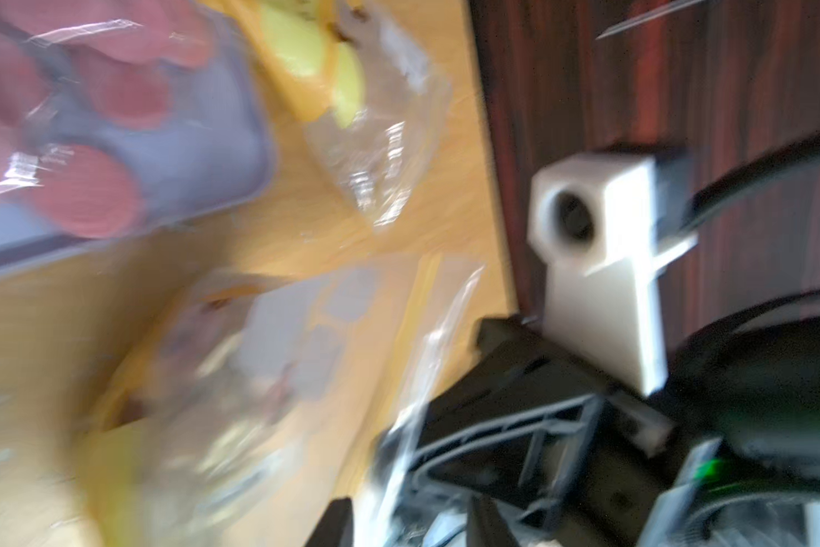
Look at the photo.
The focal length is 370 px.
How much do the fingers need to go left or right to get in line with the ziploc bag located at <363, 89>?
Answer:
2.9 cm left
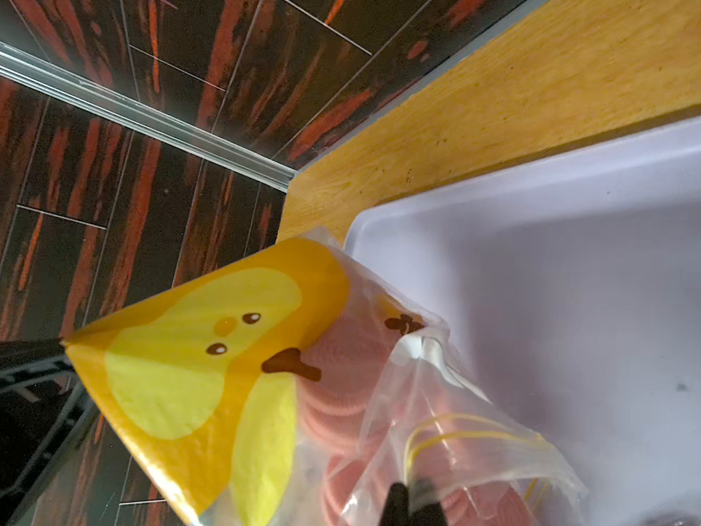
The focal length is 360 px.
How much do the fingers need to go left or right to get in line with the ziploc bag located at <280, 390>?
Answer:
4.5 cm left
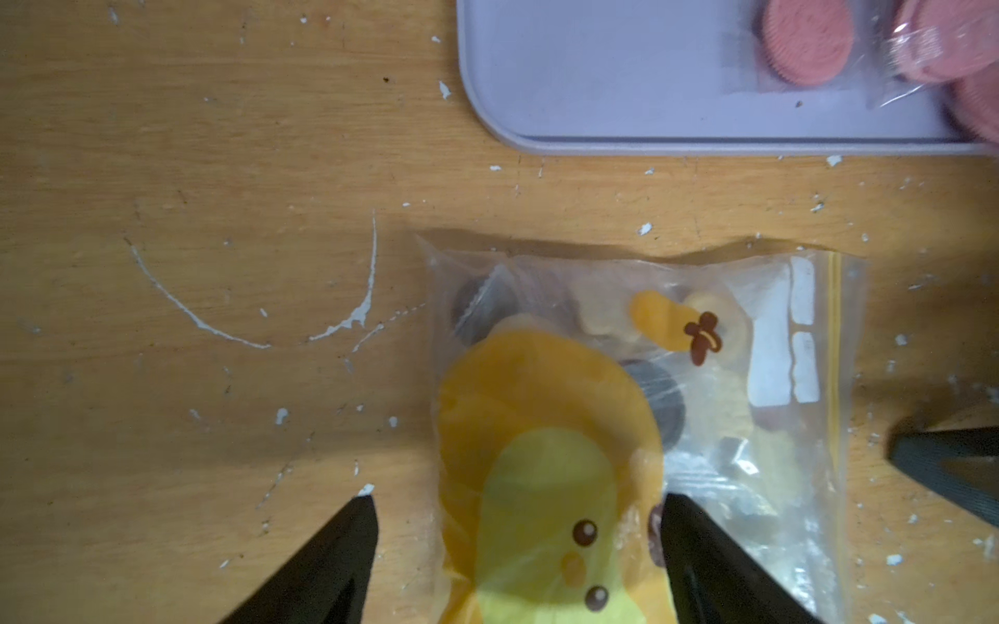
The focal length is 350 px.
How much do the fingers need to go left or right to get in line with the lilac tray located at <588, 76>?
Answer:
3.4 cm right
